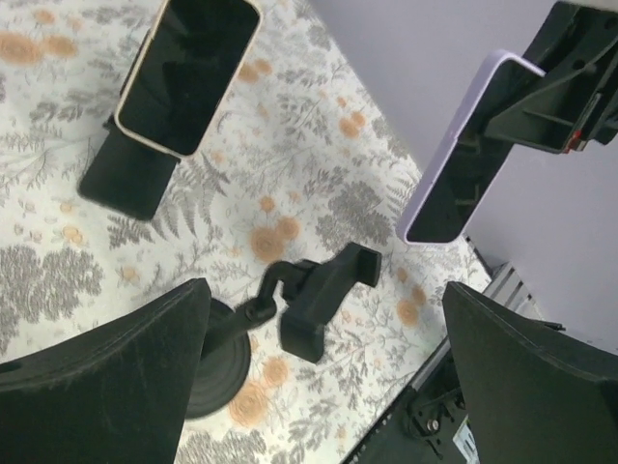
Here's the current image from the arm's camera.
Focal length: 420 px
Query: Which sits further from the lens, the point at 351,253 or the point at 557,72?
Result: the point at 557,72
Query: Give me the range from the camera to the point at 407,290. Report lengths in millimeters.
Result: 583mm
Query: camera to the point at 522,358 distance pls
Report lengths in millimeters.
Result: 86mm
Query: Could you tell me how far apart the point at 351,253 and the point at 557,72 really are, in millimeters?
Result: 201mm
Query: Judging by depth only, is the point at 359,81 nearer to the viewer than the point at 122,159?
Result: no
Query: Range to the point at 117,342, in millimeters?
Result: 91mm
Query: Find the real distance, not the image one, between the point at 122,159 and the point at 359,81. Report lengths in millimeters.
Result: 471mm
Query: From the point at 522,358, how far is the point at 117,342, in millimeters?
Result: 87mm
